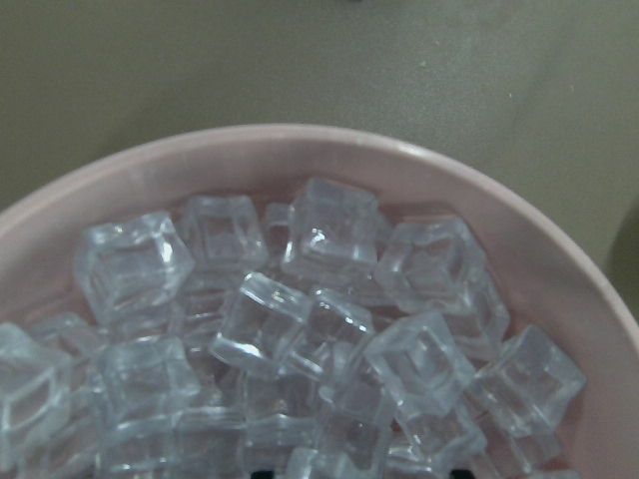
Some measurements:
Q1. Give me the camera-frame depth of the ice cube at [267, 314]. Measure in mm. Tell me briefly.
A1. Around 138 millimetres.

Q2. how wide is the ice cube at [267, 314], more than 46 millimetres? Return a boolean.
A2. false

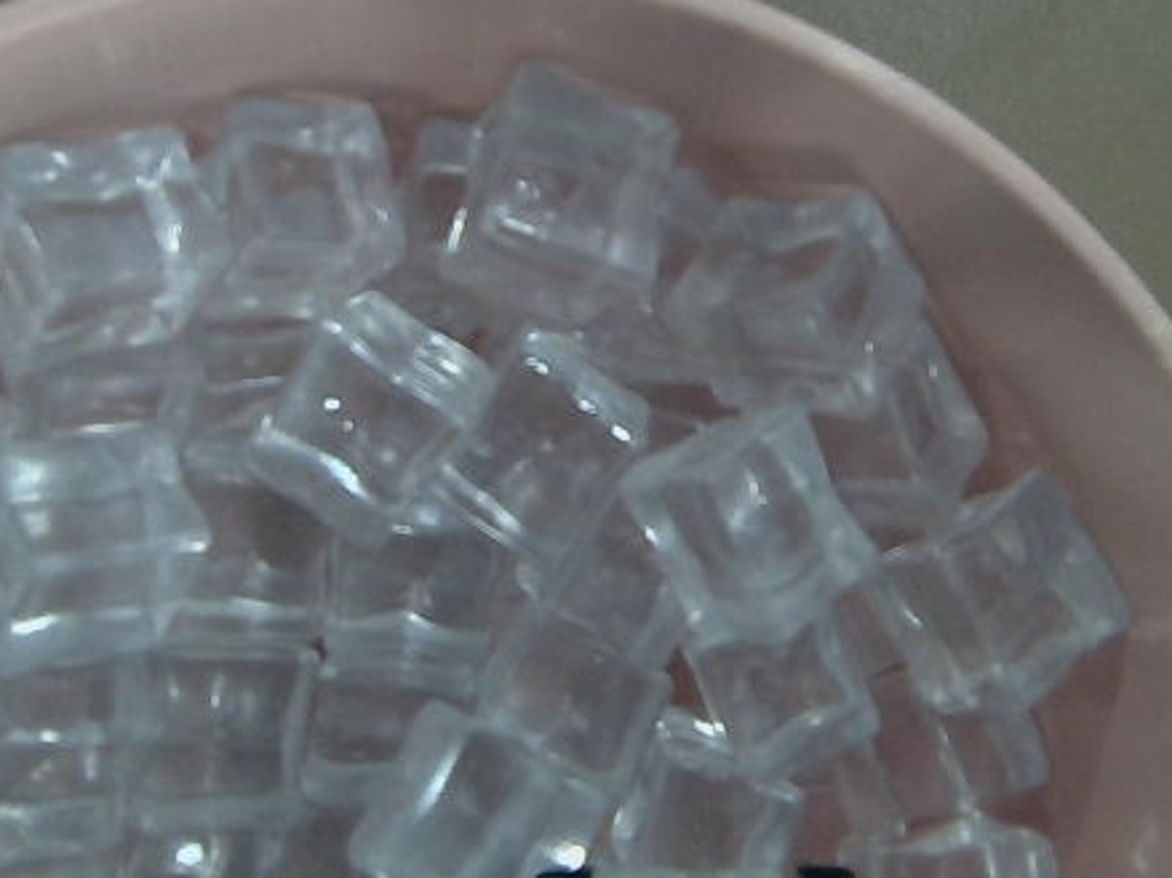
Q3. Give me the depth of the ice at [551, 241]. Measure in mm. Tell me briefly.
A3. Around 150 millimetres.

